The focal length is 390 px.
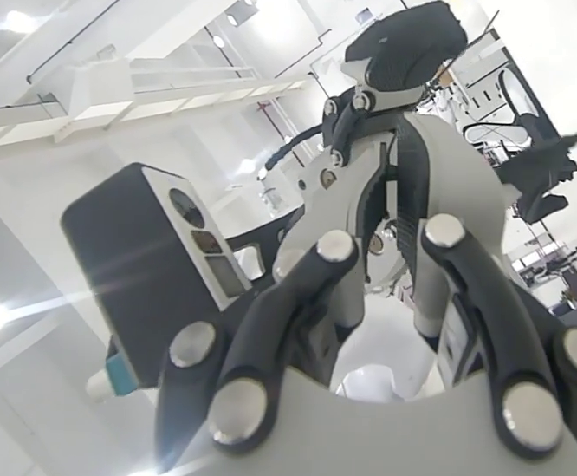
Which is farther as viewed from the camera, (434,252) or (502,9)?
(502,9)

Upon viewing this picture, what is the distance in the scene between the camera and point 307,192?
19.6 centimetres

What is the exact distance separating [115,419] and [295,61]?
16.030ft

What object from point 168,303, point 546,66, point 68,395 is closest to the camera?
point 168,303

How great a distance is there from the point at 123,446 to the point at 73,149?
10.729 ft

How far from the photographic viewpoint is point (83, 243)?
144 millimetres

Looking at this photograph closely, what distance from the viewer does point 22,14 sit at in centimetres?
446.9

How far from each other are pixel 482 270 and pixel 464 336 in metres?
0.014

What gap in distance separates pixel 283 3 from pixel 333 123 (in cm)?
635.3

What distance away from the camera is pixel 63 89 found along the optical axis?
5.022 meters

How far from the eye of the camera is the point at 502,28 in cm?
37.3

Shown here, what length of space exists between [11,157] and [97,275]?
18.201 feet

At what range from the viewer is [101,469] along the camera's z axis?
5.044 m

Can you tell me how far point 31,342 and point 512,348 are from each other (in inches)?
211.44

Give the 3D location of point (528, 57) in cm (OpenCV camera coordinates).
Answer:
(26.2, -19.3, 34.6)

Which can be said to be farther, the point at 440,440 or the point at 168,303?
the point at 168,303

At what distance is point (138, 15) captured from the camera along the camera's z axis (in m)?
4.616

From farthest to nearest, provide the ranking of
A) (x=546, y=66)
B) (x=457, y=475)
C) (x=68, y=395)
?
(x=68, y=395)
(x=546, y=66)
(x=457, y=475)

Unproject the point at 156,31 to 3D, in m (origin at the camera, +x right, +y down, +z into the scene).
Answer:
(-1.556, -2.457, 4.649)

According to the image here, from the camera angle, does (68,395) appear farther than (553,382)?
Yes

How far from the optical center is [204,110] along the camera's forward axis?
6323 millimetres

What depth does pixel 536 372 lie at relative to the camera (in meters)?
0.062

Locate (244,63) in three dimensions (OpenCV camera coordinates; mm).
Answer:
(-736, -2876, 6274)
